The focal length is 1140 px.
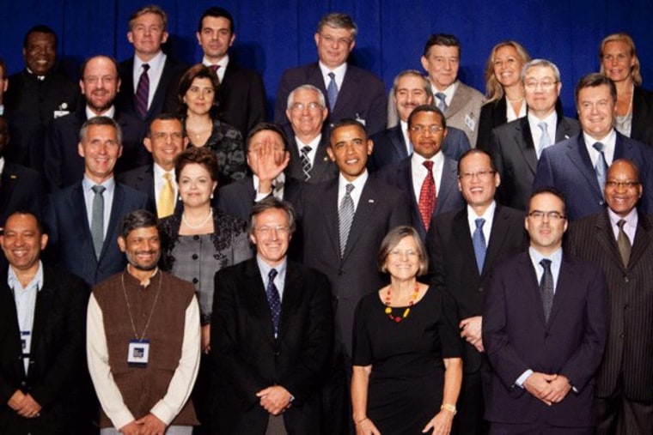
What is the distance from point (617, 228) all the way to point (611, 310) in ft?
1.37

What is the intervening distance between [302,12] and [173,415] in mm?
4199

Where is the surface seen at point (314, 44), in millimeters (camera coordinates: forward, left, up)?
(8500, 86, 1293)

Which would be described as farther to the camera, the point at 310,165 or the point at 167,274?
the point at 310,165

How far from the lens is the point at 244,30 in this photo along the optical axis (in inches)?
333

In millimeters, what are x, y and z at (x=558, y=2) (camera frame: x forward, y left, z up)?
(8406, -1712, 1588)

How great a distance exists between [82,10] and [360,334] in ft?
14.4

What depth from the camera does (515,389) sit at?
5117mm

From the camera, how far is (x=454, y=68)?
704 cm

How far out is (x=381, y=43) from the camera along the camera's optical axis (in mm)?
8438

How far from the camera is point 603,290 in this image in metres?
5.22

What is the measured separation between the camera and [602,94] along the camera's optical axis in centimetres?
594

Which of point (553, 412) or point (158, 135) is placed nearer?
point (553, 412)

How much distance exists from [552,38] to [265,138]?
3.24 meters

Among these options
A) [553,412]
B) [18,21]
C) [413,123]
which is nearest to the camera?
[553,412]

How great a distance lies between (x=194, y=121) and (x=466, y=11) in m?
2.79

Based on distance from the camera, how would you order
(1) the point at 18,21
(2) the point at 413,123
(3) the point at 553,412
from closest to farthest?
(3) the point at 553,412, (2) the point at 413,123, (1) the point at 18,21

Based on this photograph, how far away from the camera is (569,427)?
5055 millimetres

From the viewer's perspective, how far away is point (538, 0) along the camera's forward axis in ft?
27.6

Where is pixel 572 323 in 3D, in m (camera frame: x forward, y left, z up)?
(5.15, -1.11, -0.48)

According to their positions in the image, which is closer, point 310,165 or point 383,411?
point 383,411

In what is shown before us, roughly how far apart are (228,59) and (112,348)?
2730 mm

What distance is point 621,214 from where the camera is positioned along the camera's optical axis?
18.1 ft
